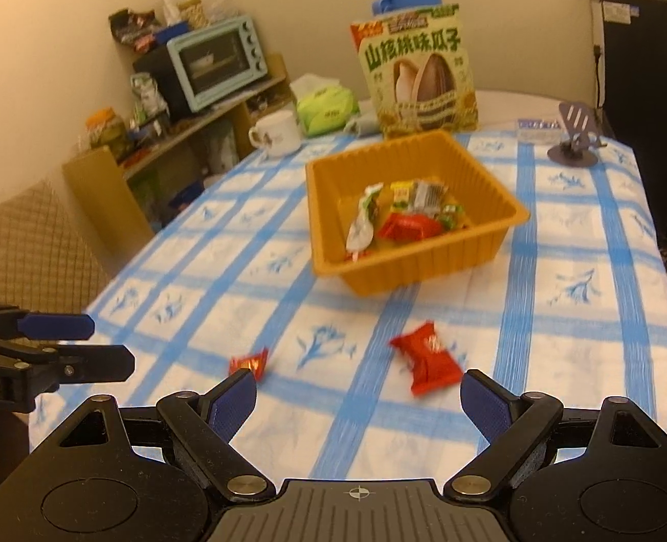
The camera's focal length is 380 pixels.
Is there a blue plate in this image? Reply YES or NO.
NO.

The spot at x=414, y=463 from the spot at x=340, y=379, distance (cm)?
Approximately 10.4 cm.

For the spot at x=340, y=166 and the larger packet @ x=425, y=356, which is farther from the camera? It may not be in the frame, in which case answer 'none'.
The spot at x=340, y=166.

